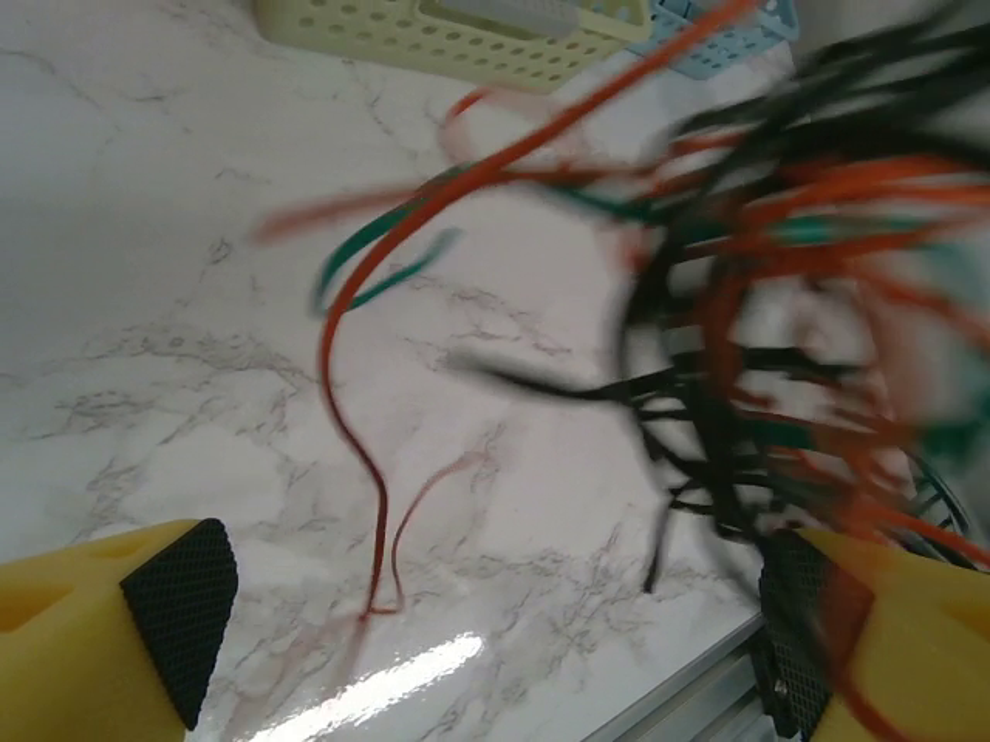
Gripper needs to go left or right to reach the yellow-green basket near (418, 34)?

Hmm, left.

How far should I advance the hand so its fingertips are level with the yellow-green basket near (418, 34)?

Still 27.9 centimetres.

